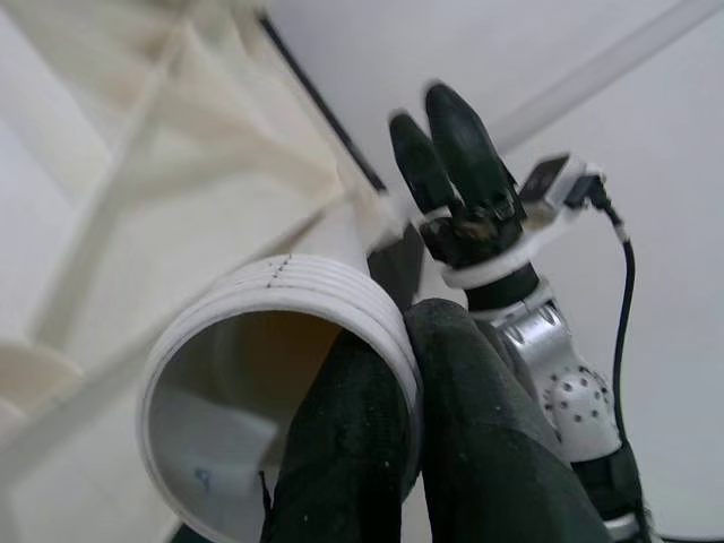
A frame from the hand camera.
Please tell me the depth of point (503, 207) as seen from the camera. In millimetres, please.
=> ~257 millimetres
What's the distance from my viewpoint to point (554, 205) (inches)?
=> ~10.4 inches
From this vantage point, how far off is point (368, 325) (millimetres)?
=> ~69 millimetres
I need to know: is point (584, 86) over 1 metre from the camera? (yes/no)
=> no
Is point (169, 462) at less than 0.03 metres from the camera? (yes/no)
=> no
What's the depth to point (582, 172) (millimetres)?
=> ~267 millimetres
